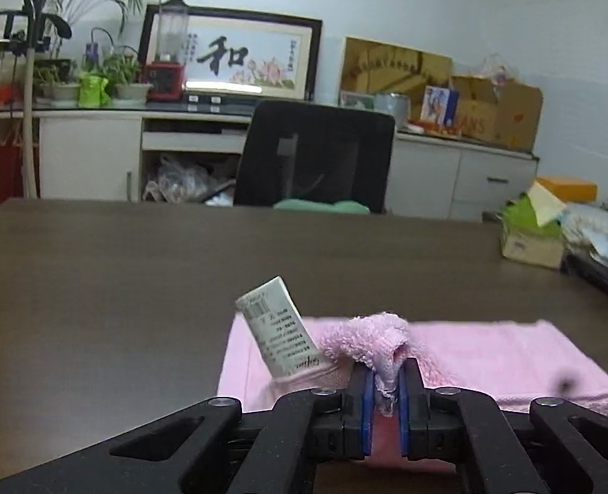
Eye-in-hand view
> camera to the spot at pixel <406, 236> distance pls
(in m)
approximately 0.700m
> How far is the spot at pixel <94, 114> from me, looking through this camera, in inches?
approximately 59.0in
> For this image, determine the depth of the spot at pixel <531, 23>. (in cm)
approximately 186.4cm
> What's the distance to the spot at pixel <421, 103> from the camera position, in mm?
approximately 2226mm
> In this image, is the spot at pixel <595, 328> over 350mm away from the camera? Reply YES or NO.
YES
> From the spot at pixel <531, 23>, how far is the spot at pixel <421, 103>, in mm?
approximately 705mm
